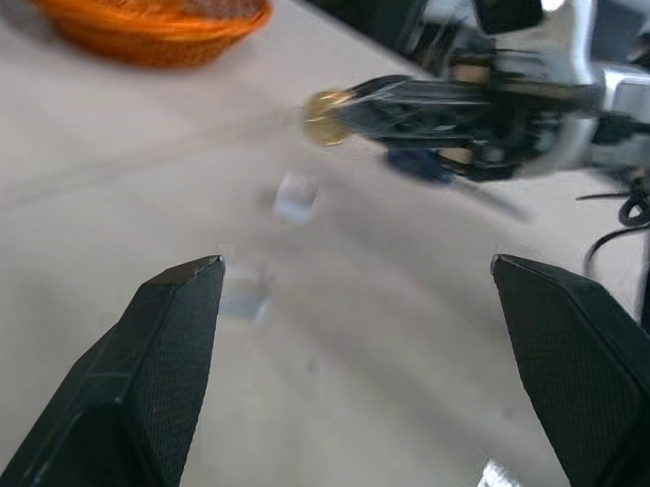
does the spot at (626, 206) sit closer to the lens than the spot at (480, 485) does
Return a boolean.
false
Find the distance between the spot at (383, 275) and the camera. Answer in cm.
31.6 cm
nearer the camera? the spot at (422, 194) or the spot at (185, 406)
the spot at (185, 406)
